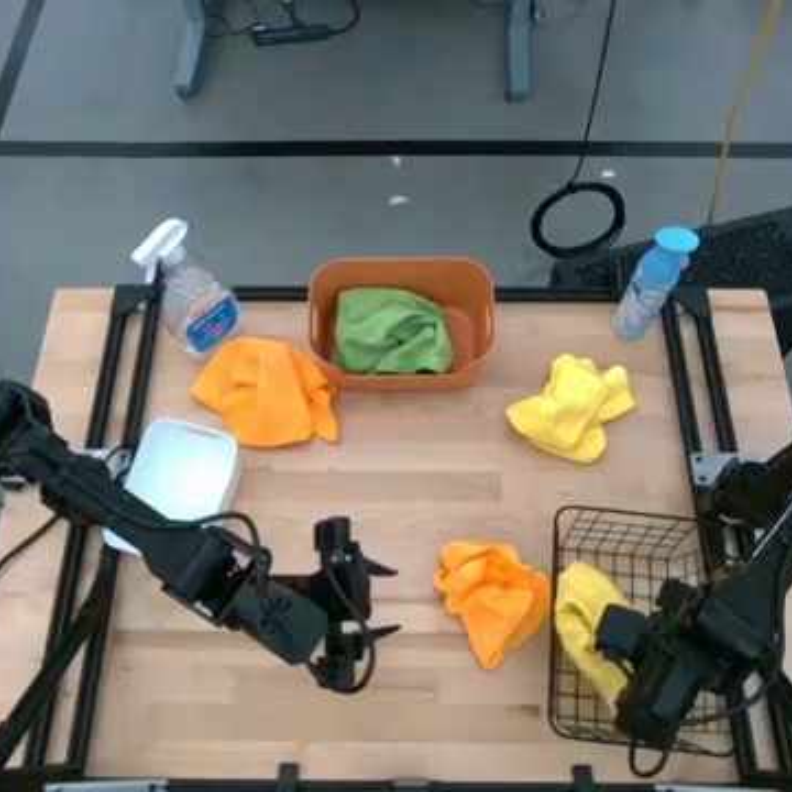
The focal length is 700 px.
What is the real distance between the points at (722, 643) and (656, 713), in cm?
9.0
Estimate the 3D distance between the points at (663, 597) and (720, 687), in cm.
17.5
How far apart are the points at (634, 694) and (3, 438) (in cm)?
65.6
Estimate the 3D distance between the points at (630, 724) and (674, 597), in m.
0.15
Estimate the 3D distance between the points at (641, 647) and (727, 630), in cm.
15.2
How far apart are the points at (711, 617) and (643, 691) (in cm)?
10.1
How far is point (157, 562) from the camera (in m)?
0.66
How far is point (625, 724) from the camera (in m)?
0.75
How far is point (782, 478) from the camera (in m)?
0.82
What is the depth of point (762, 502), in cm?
87.6
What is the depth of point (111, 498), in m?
0.65
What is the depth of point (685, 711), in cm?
65.7
